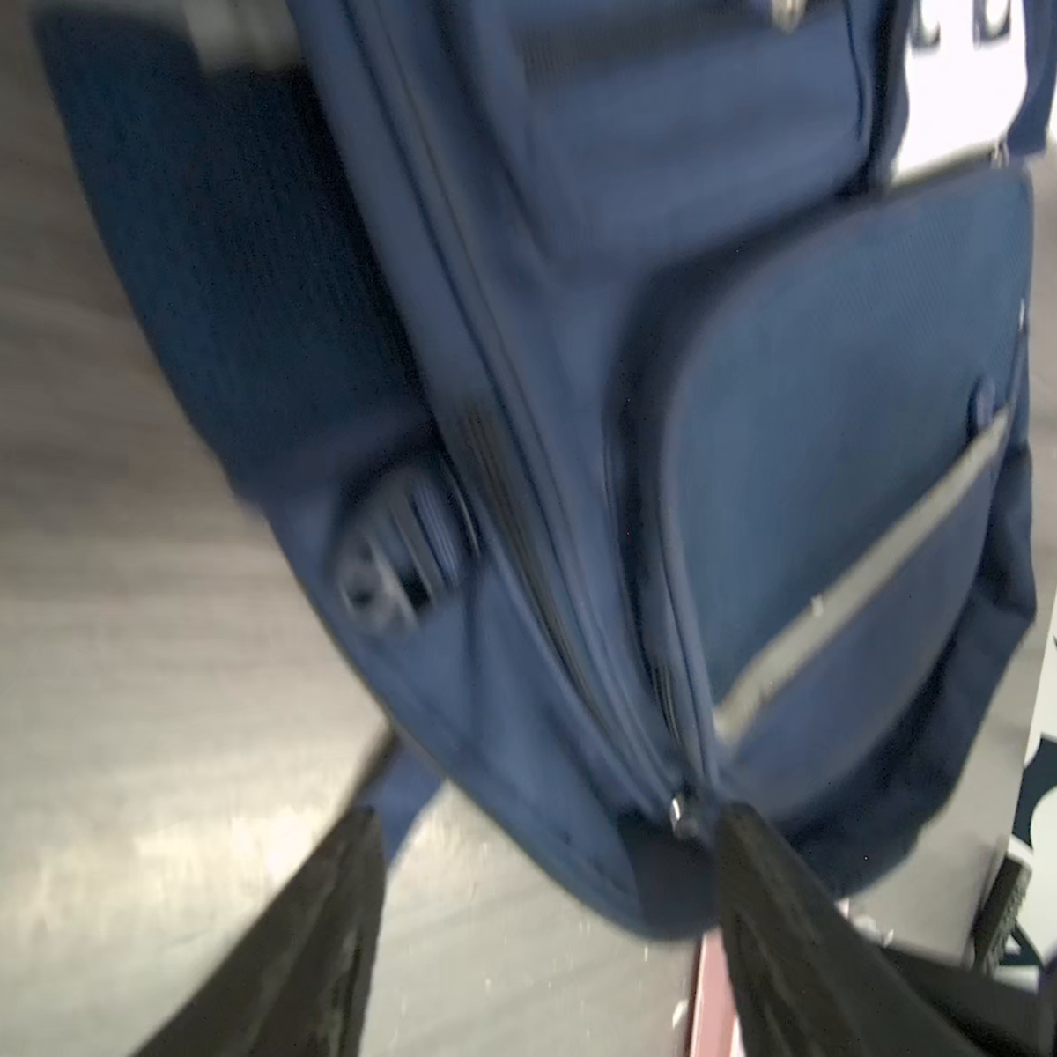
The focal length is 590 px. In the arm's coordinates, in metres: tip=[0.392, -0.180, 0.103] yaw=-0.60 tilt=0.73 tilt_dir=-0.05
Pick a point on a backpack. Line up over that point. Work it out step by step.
Backpack: at (602, 376)
Where the gripper would land: (349, 681)
Error right in the picture ≈ 0.029 m
Error up in the picture ≈ 0.073 m
Picture right, in the arm's axes = (cos(yaw), sin(yaw)) = (cos(-0.60), sin(-0.60)) = (0.825, -0.565)
Picture up, in the arm's axes = (-sin(yaw), cos(yaw)) = (0.565, 0.825)
Move = error right × picture right + error up × picture up = 0.029 × (0.825, -0.565) + 0.073 × (0.565, 0.825) = (0.065, 0.044) m
Goal = tip + move = (0.392, -0.180) + (0.065, 0.044) = (0.457, -0.136) m
Length of the move = √(0.065² + 0.044²) = 0.078 m
Lined up already (within 0.02 m)? 0.078 ≥ 0.02, so no
